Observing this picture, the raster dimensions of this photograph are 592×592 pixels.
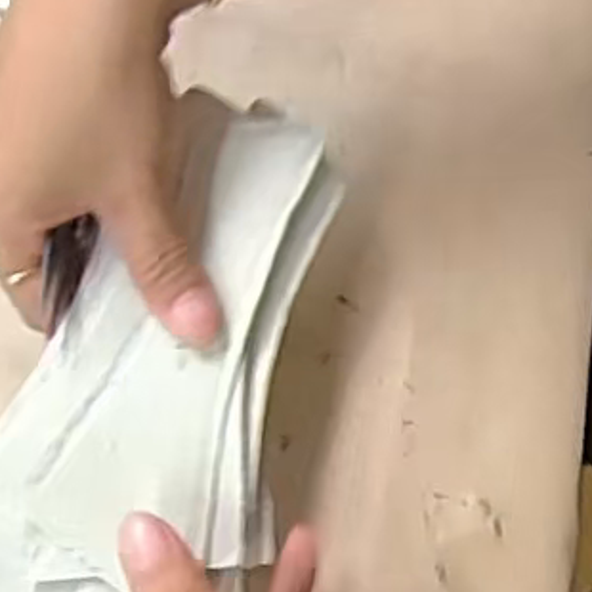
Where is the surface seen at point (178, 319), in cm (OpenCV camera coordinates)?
(-3.6, 0.7, 33.5)

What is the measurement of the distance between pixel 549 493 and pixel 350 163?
145mm

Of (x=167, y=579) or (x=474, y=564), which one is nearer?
(x=167, y=579)

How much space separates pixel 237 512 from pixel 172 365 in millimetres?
48

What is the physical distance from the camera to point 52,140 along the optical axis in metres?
0.303

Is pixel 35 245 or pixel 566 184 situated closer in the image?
pixel 35 245

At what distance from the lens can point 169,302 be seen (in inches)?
13.18

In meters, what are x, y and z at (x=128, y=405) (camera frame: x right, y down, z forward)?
(-0.050, 0.033, 0.335)

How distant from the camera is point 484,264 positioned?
0.435 meters

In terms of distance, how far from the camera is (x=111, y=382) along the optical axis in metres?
0.336

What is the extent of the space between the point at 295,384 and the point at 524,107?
149mm

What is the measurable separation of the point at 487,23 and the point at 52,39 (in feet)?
0.736

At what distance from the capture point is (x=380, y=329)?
1.398ft

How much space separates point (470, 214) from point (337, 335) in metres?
0.074

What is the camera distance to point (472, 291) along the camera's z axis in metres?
0.431

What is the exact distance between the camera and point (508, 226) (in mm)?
440

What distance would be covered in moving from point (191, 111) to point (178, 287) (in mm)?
64

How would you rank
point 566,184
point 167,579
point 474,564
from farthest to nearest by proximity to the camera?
point 566,184, point 474,564, point 167,579

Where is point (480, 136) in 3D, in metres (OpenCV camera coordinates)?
(0.075, -0.065, 0.451)

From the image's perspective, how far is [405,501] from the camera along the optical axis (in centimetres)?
40.7

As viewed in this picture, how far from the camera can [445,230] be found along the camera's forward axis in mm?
440

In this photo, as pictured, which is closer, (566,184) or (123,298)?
(123,298)

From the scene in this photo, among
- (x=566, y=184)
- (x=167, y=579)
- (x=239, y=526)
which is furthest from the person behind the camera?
(x=566, y=184)
